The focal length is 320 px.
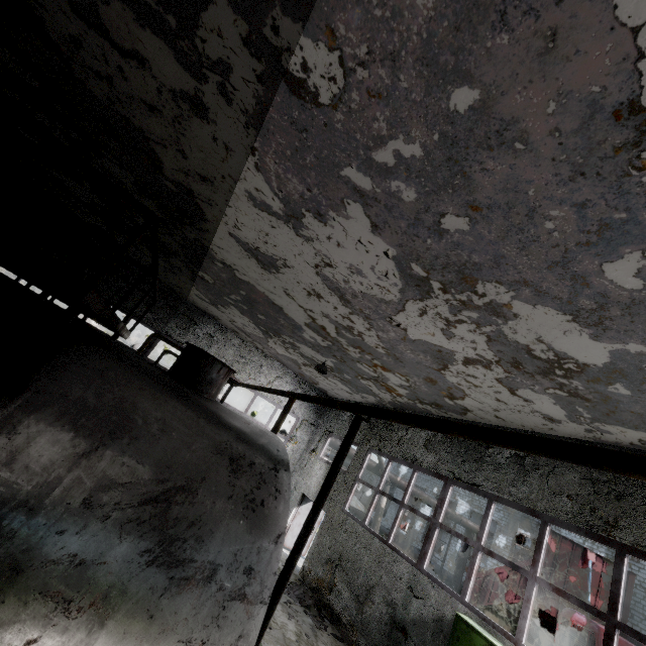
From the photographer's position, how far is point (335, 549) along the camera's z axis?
36.6 feet

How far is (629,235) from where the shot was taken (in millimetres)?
3129

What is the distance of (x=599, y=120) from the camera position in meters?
2.52

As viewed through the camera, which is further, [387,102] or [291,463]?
[291,463]

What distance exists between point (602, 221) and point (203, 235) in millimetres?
7542

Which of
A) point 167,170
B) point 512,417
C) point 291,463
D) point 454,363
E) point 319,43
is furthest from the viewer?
point 291,463

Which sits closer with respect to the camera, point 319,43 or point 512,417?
point 319,43

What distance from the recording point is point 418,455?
1073 centimetres

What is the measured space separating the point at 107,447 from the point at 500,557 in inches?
336

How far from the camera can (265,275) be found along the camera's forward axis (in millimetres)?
8148

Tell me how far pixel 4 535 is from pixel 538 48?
4.90 m

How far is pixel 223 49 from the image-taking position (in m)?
3.55

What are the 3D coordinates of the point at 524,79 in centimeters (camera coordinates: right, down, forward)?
(157, -191, 253)

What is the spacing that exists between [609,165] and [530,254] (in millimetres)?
1243

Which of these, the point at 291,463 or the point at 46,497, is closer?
the point at 46,497

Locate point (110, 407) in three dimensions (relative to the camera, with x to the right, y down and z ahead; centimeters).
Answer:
(-185, 73, 281)

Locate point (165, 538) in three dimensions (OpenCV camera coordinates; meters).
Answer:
(-1.23, 1.67, 2.51)

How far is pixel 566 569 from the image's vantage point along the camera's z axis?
12211 millimetres

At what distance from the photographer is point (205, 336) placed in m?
15.4

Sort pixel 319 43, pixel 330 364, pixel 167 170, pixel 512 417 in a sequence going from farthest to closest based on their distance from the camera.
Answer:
pixel 330 364, pixel 512 417, pixel 167 170, pixel 319 43

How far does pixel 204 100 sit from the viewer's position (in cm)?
429

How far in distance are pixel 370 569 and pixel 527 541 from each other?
4581 centimetres

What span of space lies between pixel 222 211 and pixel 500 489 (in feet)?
30.3
